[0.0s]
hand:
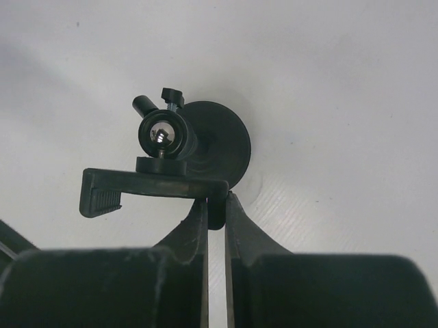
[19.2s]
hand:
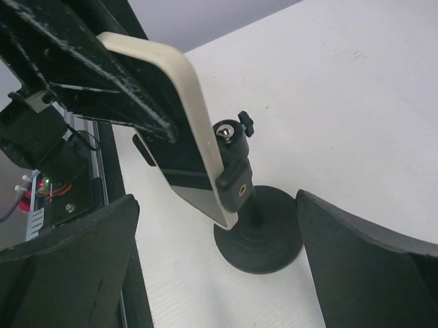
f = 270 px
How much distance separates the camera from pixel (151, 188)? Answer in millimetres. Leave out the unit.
411

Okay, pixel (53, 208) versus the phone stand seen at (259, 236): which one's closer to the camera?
phone stand seen at (259, 236)

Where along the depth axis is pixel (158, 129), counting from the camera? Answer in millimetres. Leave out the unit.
145

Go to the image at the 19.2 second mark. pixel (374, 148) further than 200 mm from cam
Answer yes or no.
yes

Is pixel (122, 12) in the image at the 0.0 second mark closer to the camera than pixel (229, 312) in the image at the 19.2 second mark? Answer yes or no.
no

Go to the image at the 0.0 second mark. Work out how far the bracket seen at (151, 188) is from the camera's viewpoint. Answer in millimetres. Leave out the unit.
132

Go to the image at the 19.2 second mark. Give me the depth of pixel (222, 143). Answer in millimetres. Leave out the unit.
183

